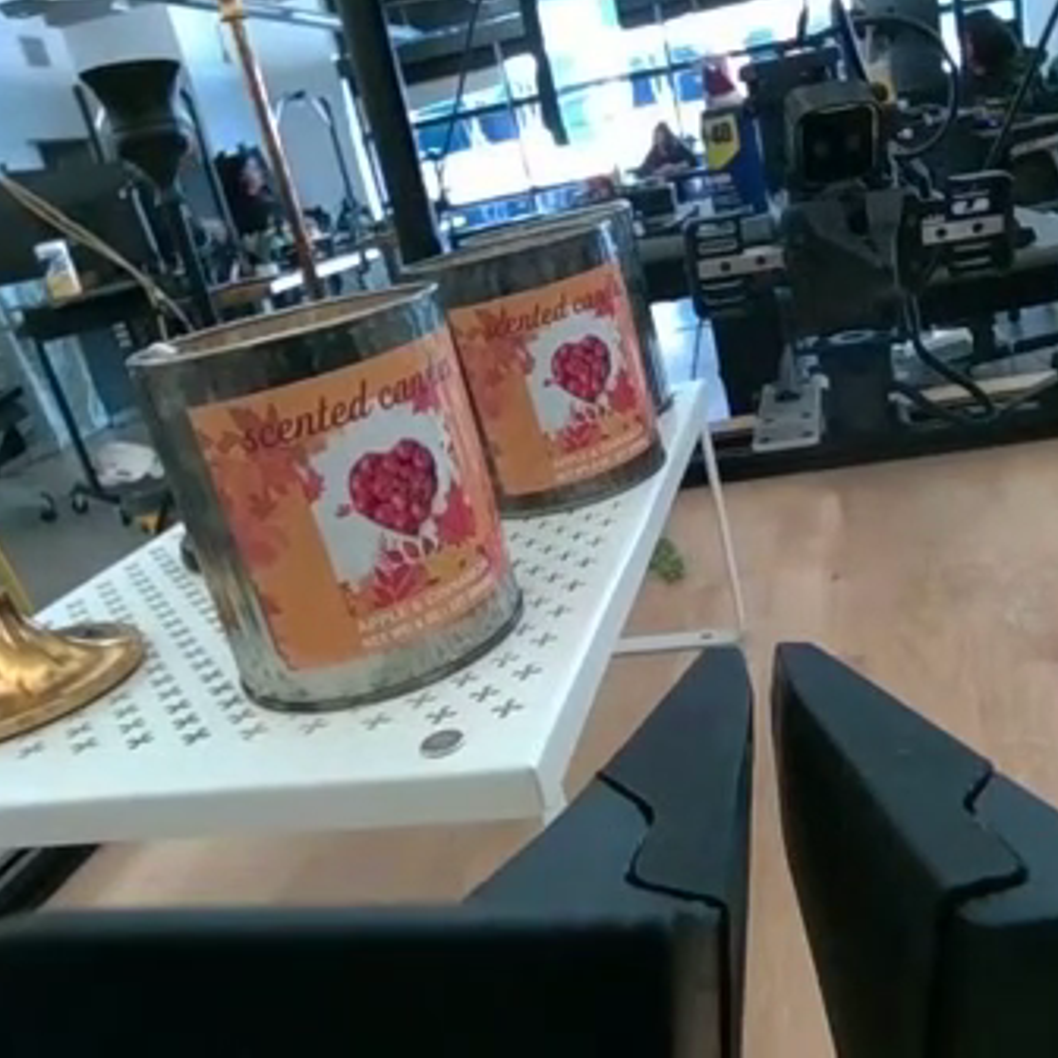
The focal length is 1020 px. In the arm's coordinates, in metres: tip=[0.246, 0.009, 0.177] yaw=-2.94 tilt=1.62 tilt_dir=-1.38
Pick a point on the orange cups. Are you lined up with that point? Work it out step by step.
Orange cups: pixel (347, 492)
Going straight down, the gripper lands: below the picture
Gap right in the picture ≈ -0.080 m
Gap up in the picture ≈ 0.116 m
Picture right, in the arm's axes = (cos(yaw), sin(yaw)) = (cos(-2.94), sin(-2.94)) = (-0.980, -0.200)
Picture up, in the arm's axes = (-sin(yaw), cos(yaw)) = (0.200, -0.980)
Move = gap right × picture right + gap up × picture up = -0.080 × (-0.980, -0.200) + 0.116 × (0.200, -0.980) = (0.102, -0.098) m
Goal = tip + move = (0.246, 0.009) + (0.102, -0.098) = (0.348, -0.089) m
Length of the move = √(0.102² + (-0.098)²) = 0.141 m
Lined up (within 0.02 m)? 0.141 ≥ 0.02, so no
